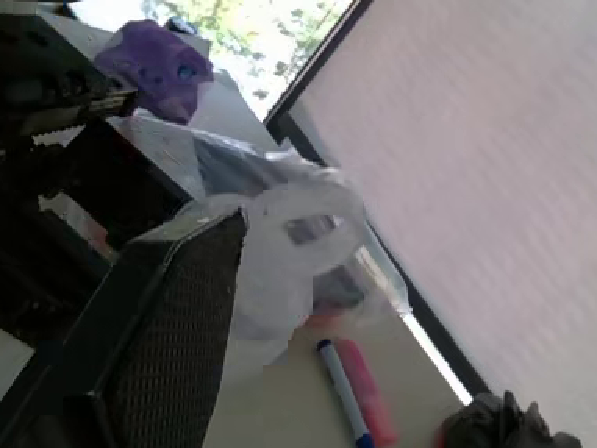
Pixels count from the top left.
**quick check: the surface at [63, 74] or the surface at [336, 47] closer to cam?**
surface at [63, 74]

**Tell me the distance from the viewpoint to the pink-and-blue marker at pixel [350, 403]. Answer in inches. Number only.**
21.1

